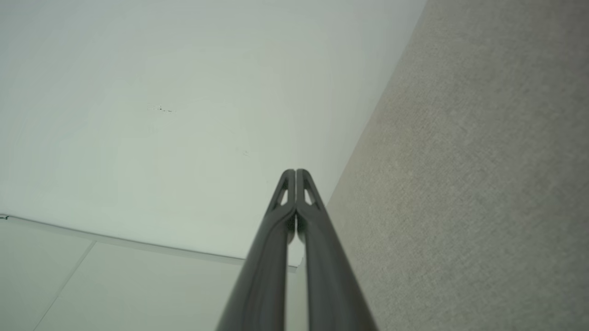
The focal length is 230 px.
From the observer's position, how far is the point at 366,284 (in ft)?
0.903

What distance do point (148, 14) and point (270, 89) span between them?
0.322 m

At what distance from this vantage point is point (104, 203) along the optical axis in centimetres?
83.4

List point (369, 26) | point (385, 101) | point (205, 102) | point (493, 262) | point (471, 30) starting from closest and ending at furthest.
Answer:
point (493, 262) → point (471, 30) → point (385, 101) → point (369, 26) → point (205, 102)

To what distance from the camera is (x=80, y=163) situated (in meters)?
0.744

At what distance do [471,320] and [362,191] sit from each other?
20.7 centimetres

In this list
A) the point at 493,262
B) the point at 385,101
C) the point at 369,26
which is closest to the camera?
the point at 493,262

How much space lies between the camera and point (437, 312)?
17.3 centimetres

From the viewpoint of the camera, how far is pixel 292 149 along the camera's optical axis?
70.6 cm

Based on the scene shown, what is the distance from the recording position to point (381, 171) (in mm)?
302

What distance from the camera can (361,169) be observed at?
37.2 centimetres

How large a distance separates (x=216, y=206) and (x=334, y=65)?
0.625 m

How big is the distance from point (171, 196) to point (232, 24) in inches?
23.43

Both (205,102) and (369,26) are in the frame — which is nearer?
(369,26)

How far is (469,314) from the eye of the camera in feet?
0.491

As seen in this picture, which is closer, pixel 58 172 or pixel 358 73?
pixel 358 73

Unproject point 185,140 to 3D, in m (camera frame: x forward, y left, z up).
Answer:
(0.687, 0.334, 0.069)

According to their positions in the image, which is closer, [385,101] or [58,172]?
[385,101]

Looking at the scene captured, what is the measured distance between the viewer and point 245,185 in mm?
794

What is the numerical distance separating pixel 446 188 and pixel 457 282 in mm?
74

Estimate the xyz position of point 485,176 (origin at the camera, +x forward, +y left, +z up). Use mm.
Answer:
(158, -139, -10)

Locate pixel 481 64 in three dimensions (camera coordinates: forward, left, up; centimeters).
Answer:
(18.0, -15.6, 8.2)

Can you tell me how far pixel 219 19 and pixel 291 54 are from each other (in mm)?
181
